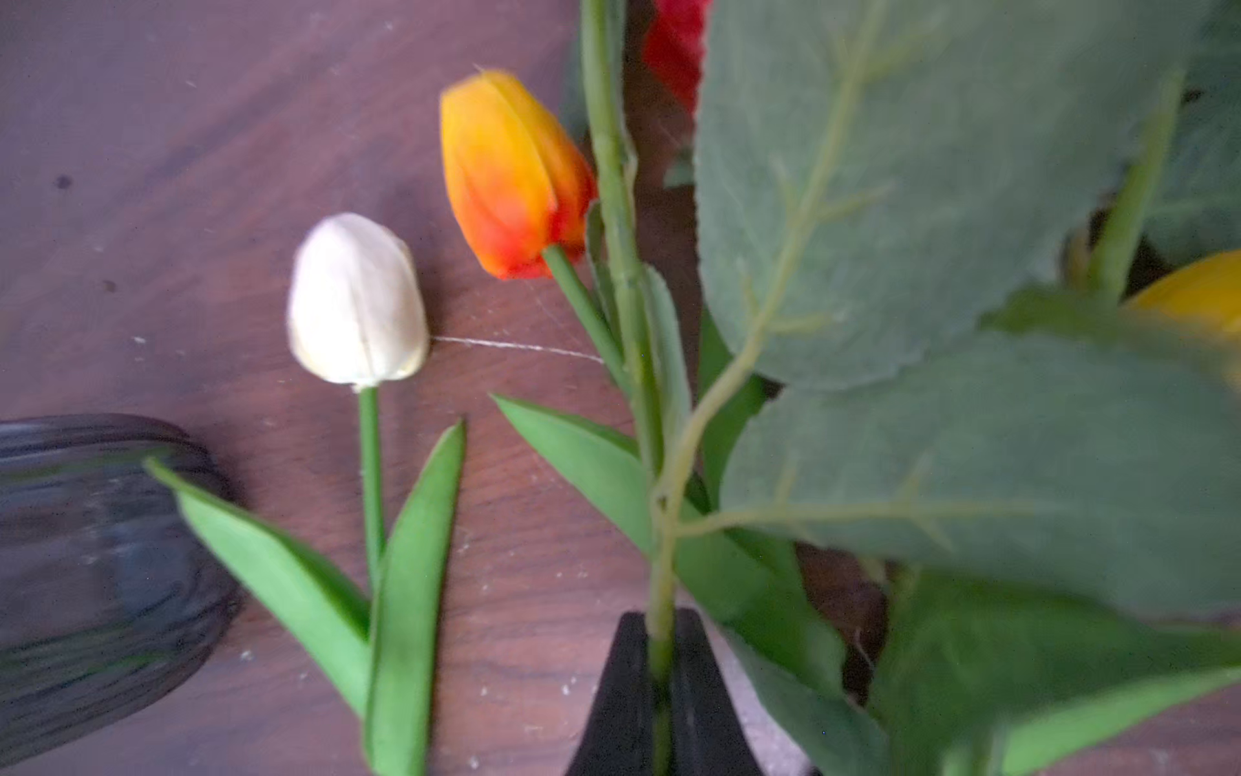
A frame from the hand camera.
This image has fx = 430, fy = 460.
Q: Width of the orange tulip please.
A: 0.034 meters.
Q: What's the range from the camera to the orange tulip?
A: 0.102 meters.
